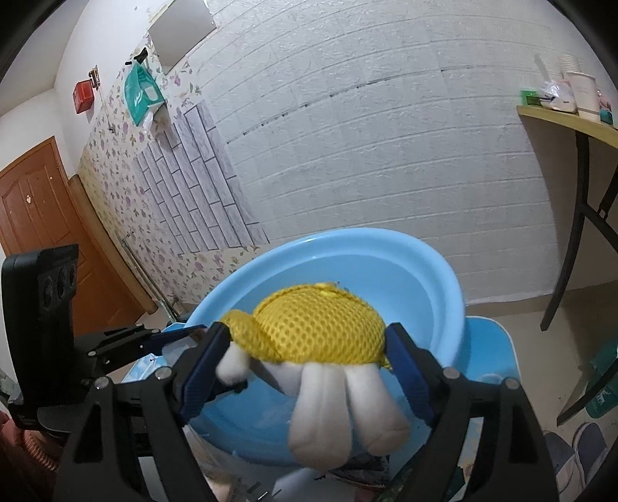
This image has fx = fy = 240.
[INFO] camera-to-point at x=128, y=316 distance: 171.1 cm
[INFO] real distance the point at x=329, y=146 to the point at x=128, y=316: 221.3 cm
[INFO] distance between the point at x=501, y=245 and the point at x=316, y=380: 75.4 cm
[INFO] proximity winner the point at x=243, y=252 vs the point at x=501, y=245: The point at x=501, y=245
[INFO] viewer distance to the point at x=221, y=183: 80.1 cm
